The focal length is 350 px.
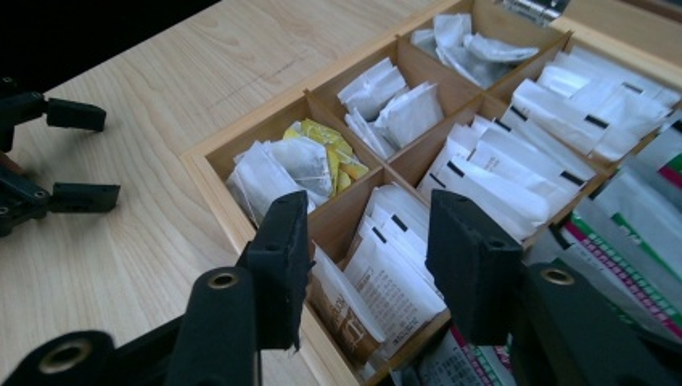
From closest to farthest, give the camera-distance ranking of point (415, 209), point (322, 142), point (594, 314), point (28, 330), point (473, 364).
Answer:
1. point (594, 314)
2. point (473, 364)
3. point (415, 209)
4. point (322, 142)
5. point (28, 330)

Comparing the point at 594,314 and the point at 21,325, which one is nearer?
the point at 594,314

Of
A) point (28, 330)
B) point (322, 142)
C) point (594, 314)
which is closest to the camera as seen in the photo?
point (594, 314)

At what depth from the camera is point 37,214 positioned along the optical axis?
0.228m

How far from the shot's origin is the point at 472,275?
2.94 inches

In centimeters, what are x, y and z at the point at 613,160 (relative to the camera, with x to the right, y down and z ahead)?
(12.4, -1.5, 15.8)

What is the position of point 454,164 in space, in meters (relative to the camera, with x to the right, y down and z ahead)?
(0.053, -0.013, 0.163)

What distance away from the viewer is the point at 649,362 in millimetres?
48

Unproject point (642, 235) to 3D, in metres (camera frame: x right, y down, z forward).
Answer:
(0.112, 0.016, 0.128)

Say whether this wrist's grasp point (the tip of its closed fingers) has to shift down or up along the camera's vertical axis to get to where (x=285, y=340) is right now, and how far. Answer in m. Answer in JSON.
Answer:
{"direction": "down", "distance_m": 0.025}

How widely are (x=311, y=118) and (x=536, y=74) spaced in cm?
13.3

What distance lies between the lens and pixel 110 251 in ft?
0.827

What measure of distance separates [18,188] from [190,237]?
0.107 metres

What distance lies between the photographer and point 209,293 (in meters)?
0.063

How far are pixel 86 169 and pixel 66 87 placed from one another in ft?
0.429

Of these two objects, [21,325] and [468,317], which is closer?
[468,317]

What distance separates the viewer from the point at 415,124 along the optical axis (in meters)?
0.202

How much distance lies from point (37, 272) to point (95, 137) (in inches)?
5.00

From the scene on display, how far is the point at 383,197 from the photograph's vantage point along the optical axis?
0.169 meters

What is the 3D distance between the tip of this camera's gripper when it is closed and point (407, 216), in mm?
56

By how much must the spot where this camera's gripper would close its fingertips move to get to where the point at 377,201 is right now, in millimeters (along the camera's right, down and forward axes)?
(9, -2, 61)

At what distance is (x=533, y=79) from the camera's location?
0.201 metres

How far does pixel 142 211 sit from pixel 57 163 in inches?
4.48

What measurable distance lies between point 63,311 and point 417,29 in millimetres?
298

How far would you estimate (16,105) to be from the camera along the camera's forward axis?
0.266 metres

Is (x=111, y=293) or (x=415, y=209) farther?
(x=111, y=293)

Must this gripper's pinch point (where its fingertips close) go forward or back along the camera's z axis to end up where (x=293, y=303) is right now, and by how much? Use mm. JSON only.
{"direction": "back", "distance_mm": 37}
